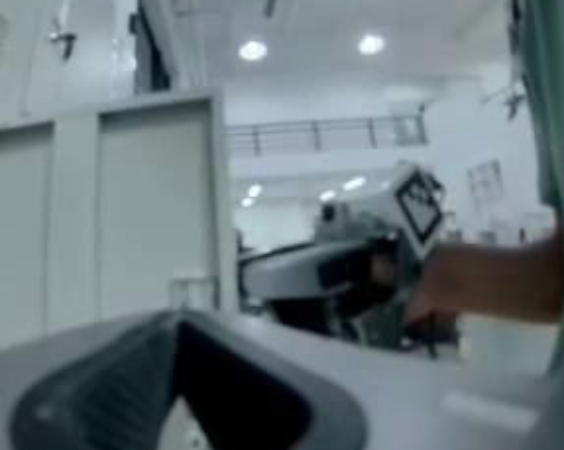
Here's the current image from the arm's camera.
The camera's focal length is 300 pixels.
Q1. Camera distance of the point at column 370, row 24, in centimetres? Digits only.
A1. 512.1

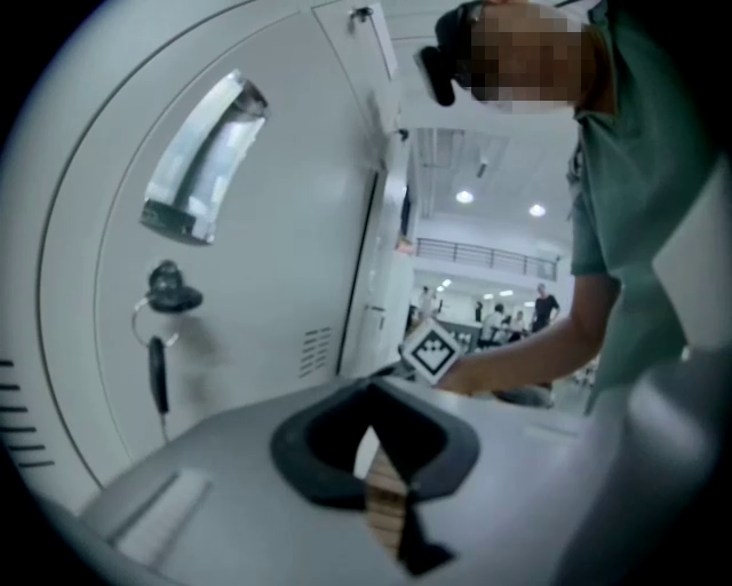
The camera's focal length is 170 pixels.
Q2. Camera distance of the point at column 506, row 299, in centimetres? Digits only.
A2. 503.5

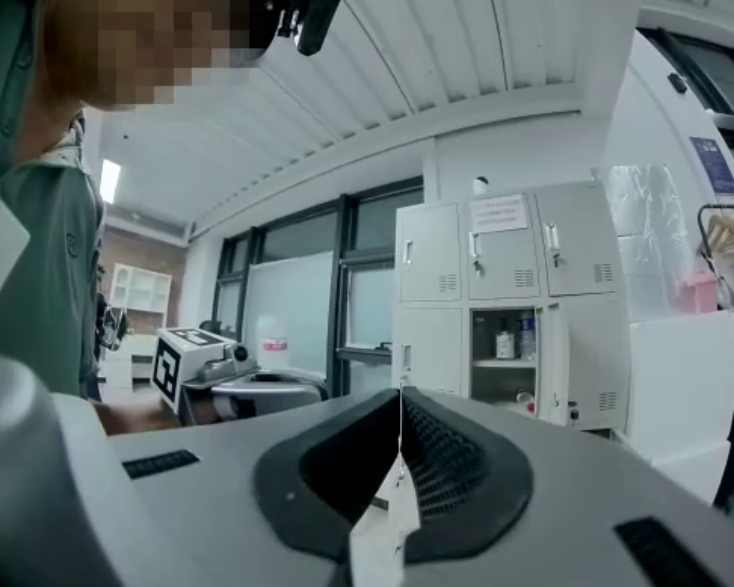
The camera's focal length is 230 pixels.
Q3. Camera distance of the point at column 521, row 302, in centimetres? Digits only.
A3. 68.5

